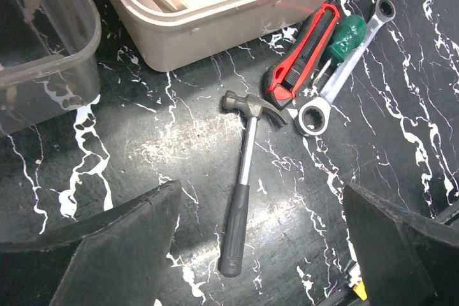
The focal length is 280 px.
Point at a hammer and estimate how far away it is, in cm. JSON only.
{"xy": [250, 104], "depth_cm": 26.2}
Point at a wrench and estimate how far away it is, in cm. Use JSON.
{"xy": [316, 108], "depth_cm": 29.3}
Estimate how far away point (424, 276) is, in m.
0.075
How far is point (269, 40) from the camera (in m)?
0.297
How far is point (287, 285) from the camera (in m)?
0.266
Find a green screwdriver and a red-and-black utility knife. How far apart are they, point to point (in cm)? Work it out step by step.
Green screwdriver: at (350, 33), depth ≈ 30.0 cm
Red-and-black utility knife: at (287, 73), depth ≈ 27.7 cm
Difference across the image ≈ 8.7 cm
Depth difference = 30.0 - 27.7 = 2.3 cm
Distance = √(difference across the image² + depth difference²) = √(8.7² + 2.3²) = 9.0 cm
